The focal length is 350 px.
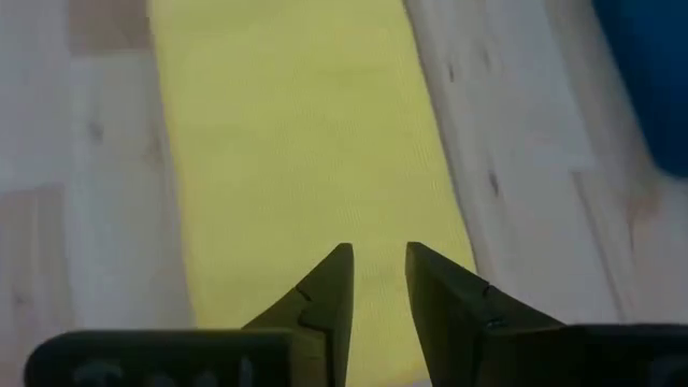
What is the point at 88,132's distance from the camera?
0.637 feet

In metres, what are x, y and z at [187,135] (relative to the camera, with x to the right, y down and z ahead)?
(-0.090, -0.033, 0.199)

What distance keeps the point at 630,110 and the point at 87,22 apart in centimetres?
34.7

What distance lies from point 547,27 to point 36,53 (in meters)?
0.32

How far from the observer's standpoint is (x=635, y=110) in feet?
0.76

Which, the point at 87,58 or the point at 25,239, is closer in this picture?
the point at 25,239

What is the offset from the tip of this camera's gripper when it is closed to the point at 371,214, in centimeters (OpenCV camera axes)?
(0.4, -0.7, 9.1)

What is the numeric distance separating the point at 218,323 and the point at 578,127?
24.6 cm

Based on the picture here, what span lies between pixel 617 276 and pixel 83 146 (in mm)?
316

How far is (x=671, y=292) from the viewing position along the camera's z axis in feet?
0.68

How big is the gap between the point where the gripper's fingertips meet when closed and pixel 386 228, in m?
0.09

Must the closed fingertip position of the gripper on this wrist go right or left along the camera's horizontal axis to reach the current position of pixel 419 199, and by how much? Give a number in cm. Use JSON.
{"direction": "right", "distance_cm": 3.2}

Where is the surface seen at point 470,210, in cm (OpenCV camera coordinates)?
(7.3, 0.9, 20.6)

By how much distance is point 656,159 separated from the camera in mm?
224

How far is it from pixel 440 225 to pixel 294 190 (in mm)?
86

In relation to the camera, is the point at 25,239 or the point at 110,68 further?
the point at 110,68

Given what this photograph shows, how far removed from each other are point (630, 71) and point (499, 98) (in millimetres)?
92

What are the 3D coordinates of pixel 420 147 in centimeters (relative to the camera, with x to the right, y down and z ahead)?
(4.5, -2.8, 21.1)

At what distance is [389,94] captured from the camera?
21.6 centimetres

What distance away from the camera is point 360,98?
0.21 meters

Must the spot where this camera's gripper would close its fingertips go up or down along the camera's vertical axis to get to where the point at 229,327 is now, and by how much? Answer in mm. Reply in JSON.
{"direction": "down", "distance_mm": 52}

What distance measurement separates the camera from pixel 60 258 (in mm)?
179

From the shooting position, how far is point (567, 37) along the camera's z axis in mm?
238

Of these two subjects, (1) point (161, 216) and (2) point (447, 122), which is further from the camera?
(2) point (447, 122)

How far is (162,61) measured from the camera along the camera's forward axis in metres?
0.21
